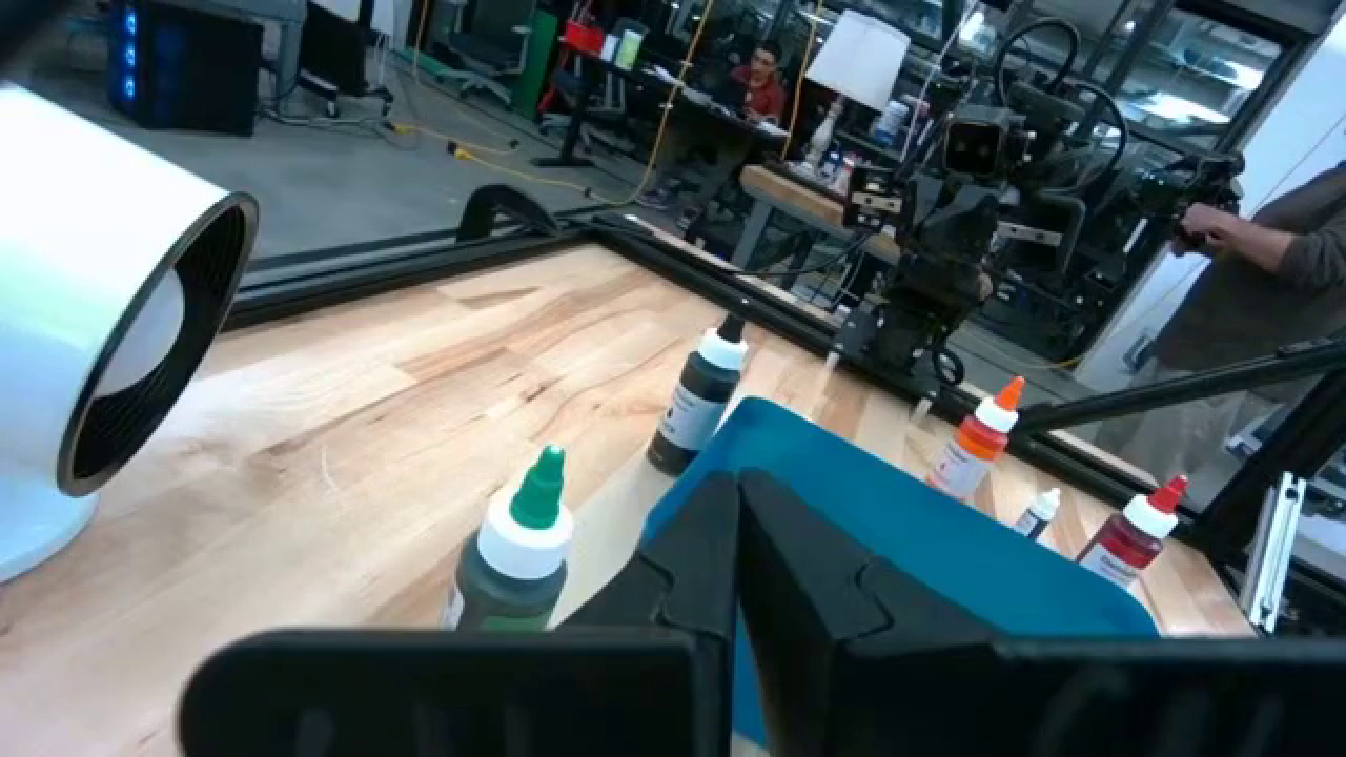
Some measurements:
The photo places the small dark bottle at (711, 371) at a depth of 408 mm.
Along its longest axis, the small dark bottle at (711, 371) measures 111 mm.
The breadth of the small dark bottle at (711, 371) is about 31 mm.
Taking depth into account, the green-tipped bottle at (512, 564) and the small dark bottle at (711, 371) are 225 mm apart.
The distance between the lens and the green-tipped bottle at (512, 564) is 204 mm.
